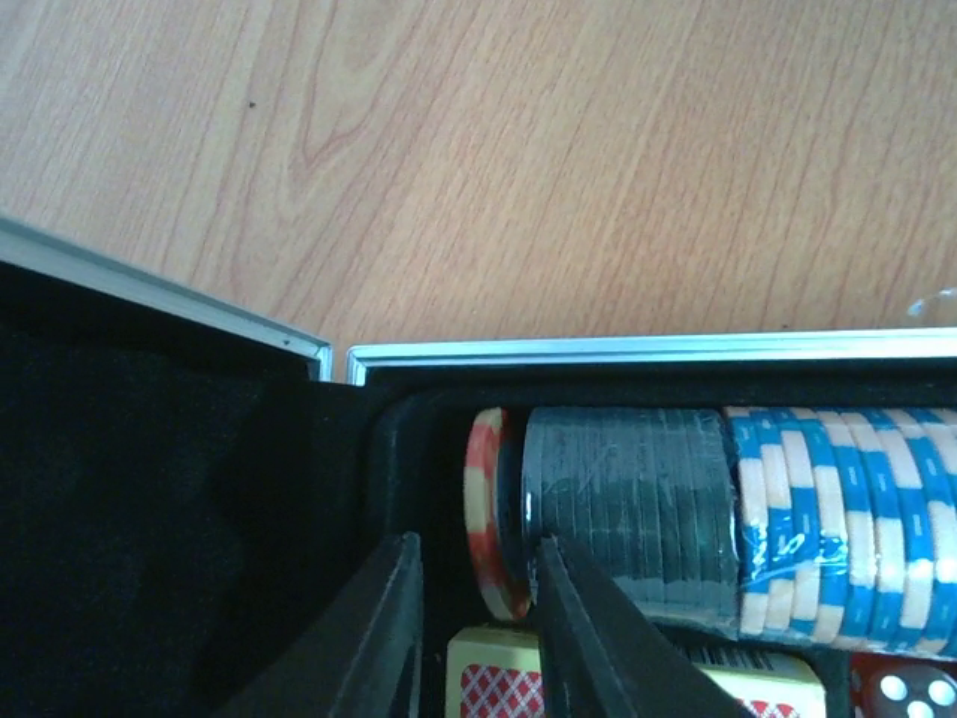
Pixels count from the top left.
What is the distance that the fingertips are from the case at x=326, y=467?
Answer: 1.4 in
